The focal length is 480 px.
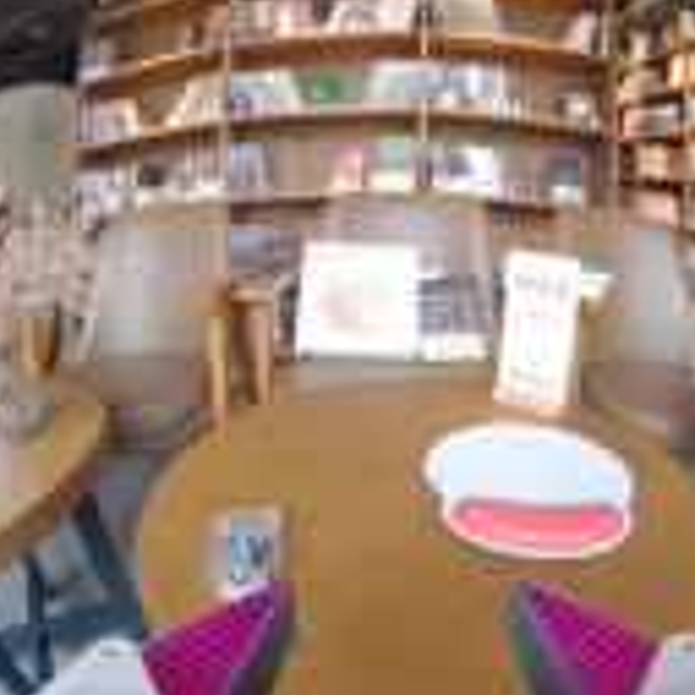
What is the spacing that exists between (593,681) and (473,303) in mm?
1143

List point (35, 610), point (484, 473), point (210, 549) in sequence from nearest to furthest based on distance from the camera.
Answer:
1. point (210, 549)
2. point (484, 473)
3. point (35, 610)

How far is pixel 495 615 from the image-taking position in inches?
12.03

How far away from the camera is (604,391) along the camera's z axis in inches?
37.70

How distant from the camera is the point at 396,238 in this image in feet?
4.166

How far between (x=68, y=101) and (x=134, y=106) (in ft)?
16.556

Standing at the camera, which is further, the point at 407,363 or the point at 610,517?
the point at 407,363

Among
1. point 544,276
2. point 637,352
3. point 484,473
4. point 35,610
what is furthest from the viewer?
point 637,352

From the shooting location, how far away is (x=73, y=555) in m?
1.068

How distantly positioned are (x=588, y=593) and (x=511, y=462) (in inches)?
8.27

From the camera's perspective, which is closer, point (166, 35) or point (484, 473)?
point (484, 473)

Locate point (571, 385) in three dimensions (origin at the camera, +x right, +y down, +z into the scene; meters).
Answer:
(0.492, 0.077, 0.974)

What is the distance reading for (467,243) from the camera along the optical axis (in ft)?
4.072

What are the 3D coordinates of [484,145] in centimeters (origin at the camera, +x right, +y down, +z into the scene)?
(63.9, -101.6, 214.8)

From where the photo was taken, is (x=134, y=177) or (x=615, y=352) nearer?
(x=615, y=352)

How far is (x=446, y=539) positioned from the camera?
0.397 metres

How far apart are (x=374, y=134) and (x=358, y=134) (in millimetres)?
80

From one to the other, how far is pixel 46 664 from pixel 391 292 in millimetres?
1169

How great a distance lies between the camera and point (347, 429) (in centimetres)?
60.4

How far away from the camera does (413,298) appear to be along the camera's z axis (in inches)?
46.81

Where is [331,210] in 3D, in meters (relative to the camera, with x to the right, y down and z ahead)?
(-0.052, -0.383, 1.303)

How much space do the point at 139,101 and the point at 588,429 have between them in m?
2.606

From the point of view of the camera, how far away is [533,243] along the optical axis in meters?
2.309
